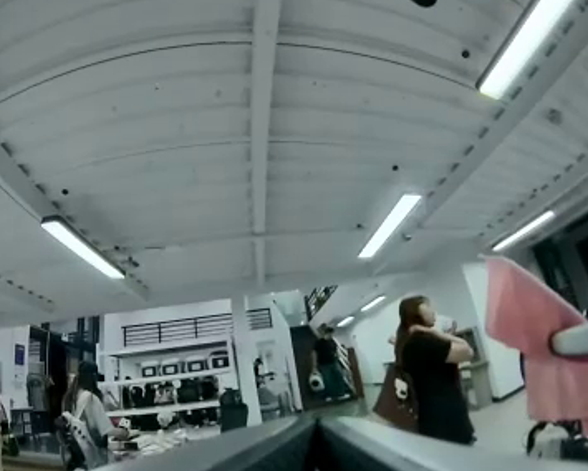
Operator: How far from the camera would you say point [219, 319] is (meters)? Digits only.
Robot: 4.983
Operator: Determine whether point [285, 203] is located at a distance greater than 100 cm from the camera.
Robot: yes
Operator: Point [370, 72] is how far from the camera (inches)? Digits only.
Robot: 60.9
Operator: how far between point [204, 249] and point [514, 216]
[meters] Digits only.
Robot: 4.832
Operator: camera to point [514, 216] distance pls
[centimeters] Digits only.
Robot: 340.3
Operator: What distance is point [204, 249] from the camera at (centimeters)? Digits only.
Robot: 307.8
